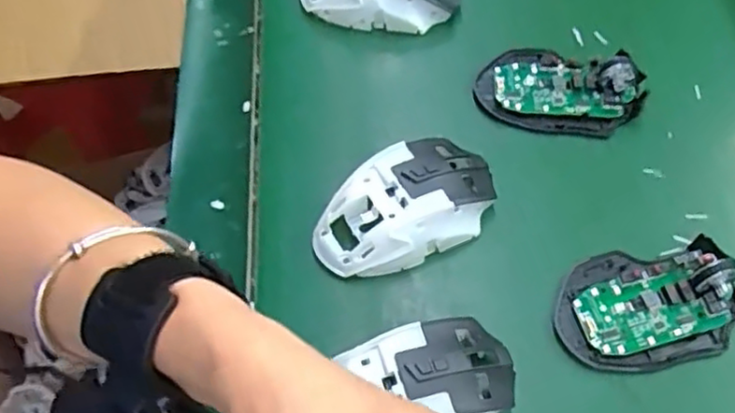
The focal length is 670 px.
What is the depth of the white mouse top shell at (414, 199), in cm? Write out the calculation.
Opposite edges: (313, 251), (489, 168)
Physical size ≈ 11.8 cm
Apparent size = √((489 − 313)² + (251 − 168)²) = 195 px
Distance = focal length × physical size / apparent size = 670 × 11.8 / 195 = 40.5 cm
